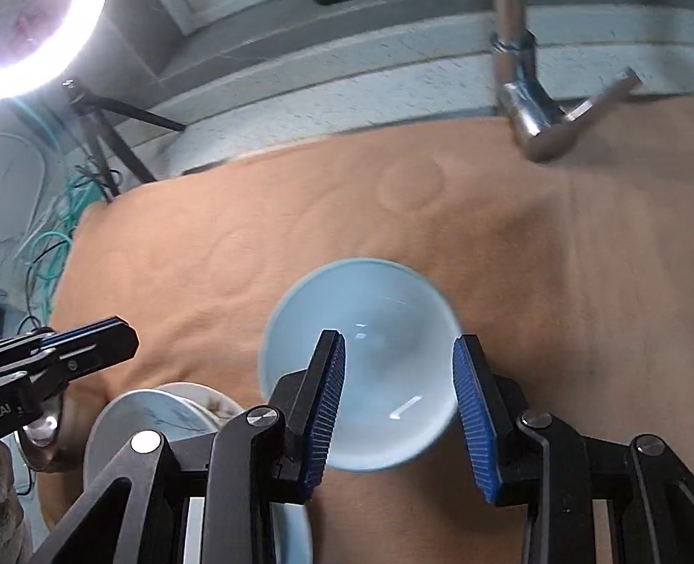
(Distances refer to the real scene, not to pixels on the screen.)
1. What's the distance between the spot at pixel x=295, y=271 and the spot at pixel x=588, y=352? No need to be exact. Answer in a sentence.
The actual distance between the spot at pixel x=295, y=271 and the spot at pixel x=588, y=352 is close to 0.21 meters.
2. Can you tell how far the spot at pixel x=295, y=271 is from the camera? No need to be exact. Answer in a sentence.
The spot at pixel x=295, y=271 appears at a camera distance of 0.30 meters.
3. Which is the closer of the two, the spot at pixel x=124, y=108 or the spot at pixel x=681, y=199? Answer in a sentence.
Of the two, the spot at pixel x=124, y=108 and the spot at pixel x=681, y=199, the one nearest the camera is the spot at pixel x=681, y=199.
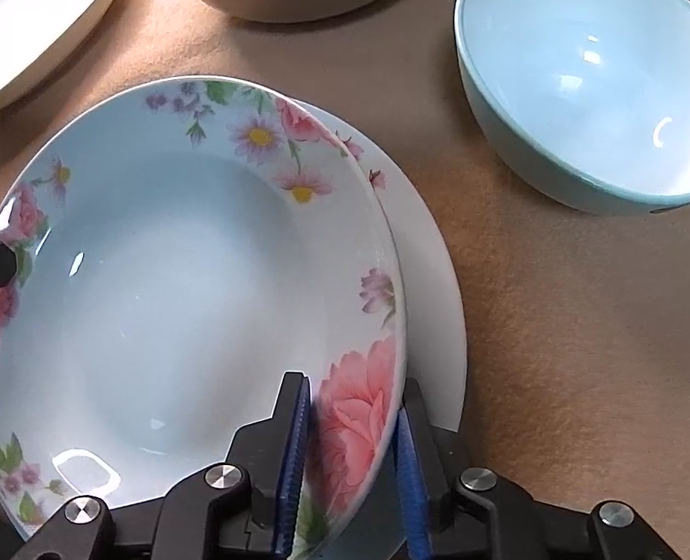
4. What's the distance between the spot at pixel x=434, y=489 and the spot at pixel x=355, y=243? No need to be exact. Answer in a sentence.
The actual distance between the spot at pixel x=434, y=489 and the spot at pixel x=355, y=243 is close to 0.07 meters.
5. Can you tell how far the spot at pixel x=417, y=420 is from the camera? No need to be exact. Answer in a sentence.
The spot at pixel x=417, y=420 appears at a camera distance of 0.10 meters.
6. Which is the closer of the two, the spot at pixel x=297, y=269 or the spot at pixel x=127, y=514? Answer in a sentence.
Of the two, the spot at pixel x=297, y=269 and the spot at pixel x=127, y=514, the one nearest the camera is the spot at pixel x=127, y=514.
